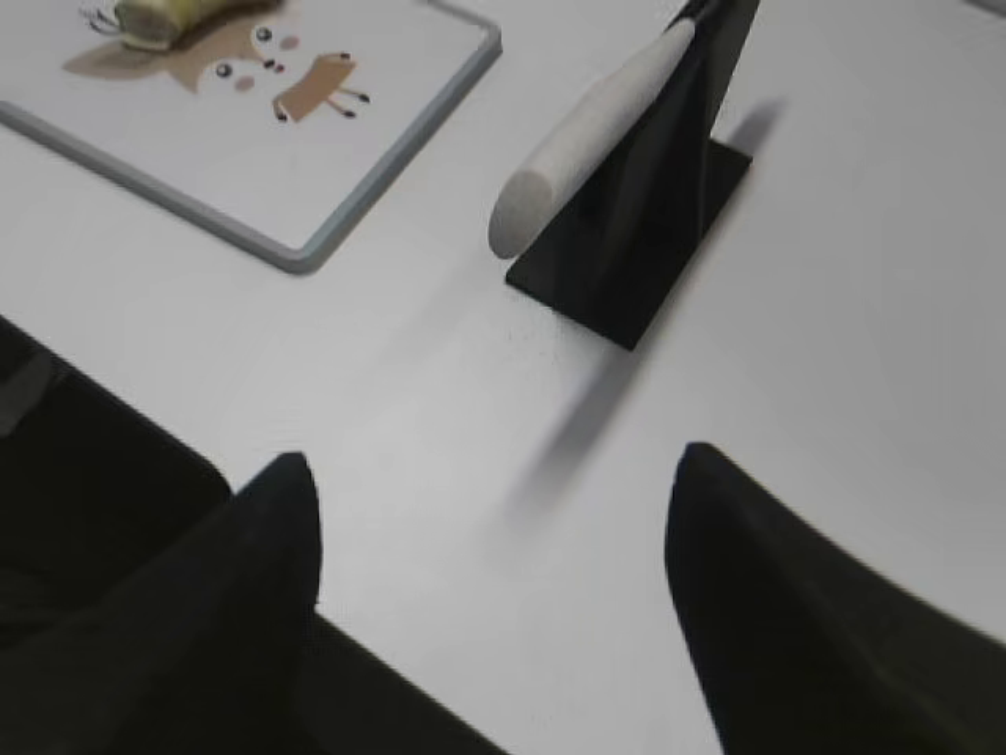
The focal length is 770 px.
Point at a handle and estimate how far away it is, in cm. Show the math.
Pixel: (590, 137)
Endpoints: (567, 114), (610, 152)
Apparent size = √((610 − 567)² + (152 − 114)²) = 57 px
Actual size ≈ 2.0 cm
Distance = focal length × actual size / apparent size = 770 × 2.0 / 57 = 27.0 cm
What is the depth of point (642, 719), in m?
0.31
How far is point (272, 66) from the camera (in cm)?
47.2
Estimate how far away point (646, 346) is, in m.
0.39
